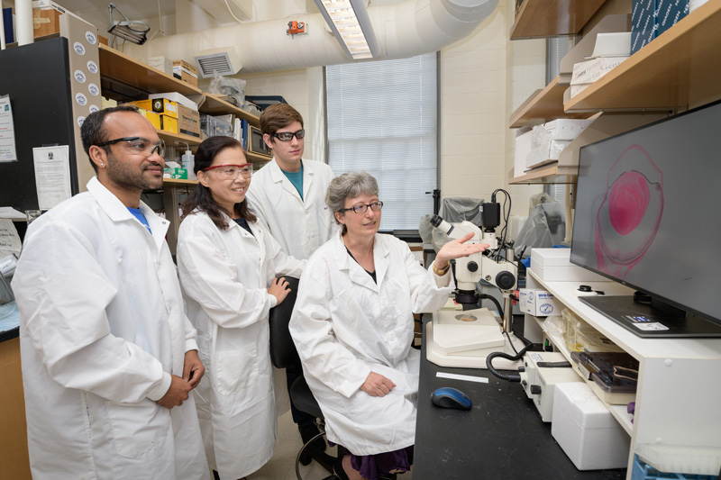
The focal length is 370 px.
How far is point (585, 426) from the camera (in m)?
0.781
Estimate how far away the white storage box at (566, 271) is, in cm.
121.1
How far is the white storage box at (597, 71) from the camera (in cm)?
94.4
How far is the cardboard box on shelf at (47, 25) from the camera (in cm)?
160.5
